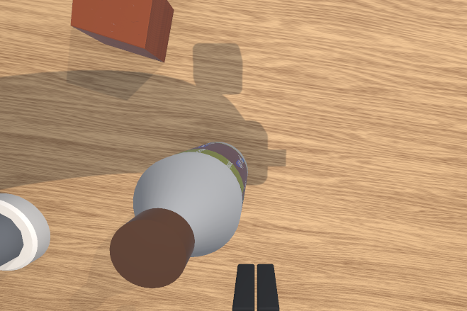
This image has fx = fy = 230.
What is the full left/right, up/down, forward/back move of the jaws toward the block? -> left by 104 mm, then up by 149 mm, then forward by 122 mm
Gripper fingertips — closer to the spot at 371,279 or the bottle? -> the bottle
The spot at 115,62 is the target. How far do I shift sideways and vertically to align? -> left by 140 mm, then up by 129 mm
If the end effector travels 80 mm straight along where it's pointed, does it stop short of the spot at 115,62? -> yep
